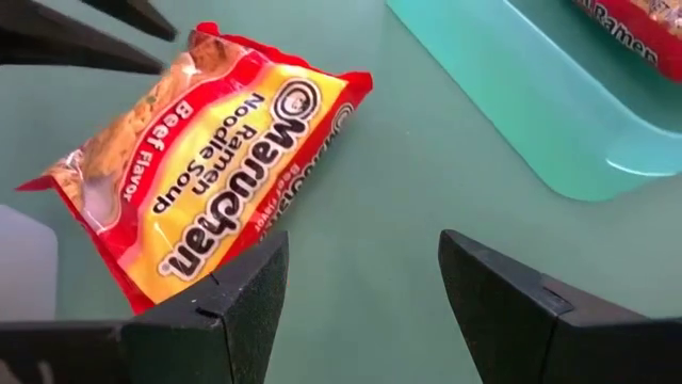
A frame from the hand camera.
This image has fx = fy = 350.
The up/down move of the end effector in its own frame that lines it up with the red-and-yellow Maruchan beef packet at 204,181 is 0.7 centimeters up.
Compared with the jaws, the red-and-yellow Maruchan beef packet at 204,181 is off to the left.
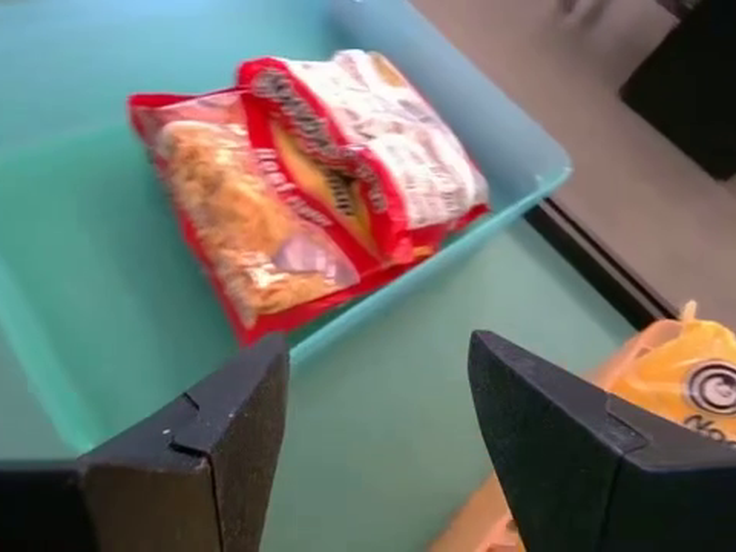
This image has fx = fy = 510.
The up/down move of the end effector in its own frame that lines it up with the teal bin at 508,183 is 0.5 centimeters up.
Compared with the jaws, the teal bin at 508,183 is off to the right.
